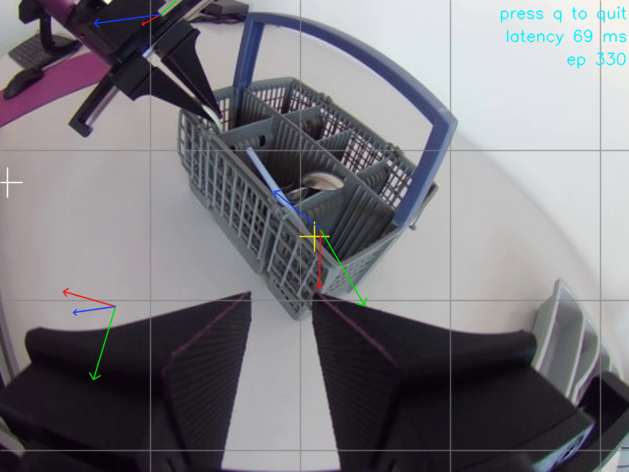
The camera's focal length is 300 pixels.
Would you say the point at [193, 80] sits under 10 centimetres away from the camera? no
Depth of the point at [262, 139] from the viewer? 29.0 centimetres or so.
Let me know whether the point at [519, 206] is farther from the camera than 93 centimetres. no
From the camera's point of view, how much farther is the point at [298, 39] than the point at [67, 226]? The point at [298, 39] sits 51.6 centimetres further back.
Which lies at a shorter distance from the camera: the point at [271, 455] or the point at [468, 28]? The point at [271, 455] is closest.
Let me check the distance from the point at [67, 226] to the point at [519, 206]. My estimate is 77.8 centimetres.
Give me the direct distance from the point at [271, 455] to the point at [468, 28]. Somewhere around 80.7 centimetres.
